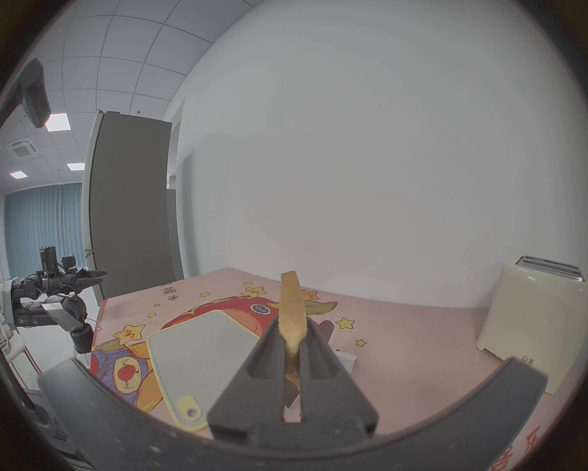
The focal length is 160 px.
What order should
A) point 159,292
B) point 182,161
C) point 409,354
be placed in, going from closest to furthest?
point 409,354, point 159,292, point 182,161

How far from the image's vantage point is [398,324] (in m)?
0.275

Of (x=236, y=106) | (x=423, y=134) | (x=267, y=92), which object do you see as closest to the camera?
(x=423, y=134)

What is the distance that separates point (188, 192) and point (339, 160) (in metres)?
1.110

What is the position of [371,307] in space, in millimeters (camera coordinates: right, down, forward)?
(201, 184, 361)

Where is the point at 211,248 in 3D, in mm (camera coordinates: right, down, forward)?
(-478, 78, 871)

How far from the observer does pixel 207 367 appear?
19.1cm

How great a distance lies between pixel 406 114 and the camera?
0.292m

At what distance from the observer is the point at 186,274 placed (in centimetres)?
122.6

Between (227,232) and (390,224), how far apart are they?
0.696 m

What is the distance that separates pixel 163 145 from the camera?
725 millimetres

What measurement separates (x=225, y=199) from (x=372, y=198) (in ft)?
2.148

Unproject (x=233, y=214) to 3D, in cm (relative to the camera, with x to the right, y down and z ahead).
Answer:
(-27.8, -9.9, 71.3)

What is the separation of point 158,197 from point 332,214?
978 mm

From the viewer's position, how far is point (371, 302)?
15.02 inches

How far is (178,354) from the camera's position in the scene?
0.205 meters

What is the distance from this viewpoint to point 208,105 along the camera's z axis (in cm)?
83.6

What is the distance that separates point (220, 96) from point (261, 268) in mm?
1074

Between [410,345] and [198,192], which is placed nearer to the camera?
[410,345]

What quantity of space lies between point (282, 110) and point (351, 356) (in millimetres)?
734

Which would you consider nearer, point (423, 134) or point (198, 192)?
point (423, 134)

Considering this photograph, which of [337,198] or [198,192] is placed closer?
[337,198]

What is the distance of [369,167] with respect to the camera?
371 millimetres
